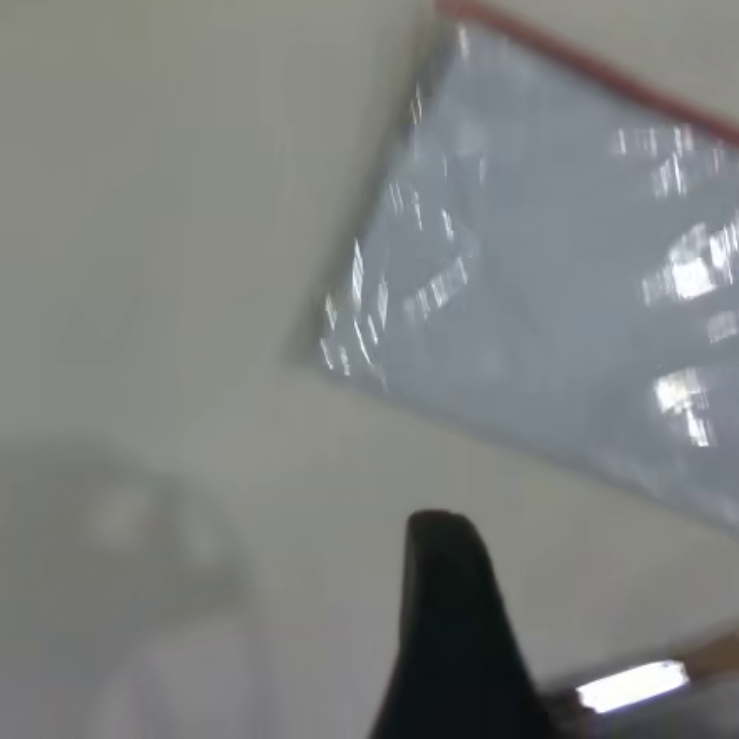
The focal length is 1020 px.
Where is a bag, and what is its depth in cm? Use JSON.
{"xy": [589, 271], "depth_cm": 59.4}
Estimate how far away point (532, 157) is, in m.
0.593
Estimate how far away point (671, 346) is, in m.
0.598
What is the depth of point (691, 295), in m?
0.602
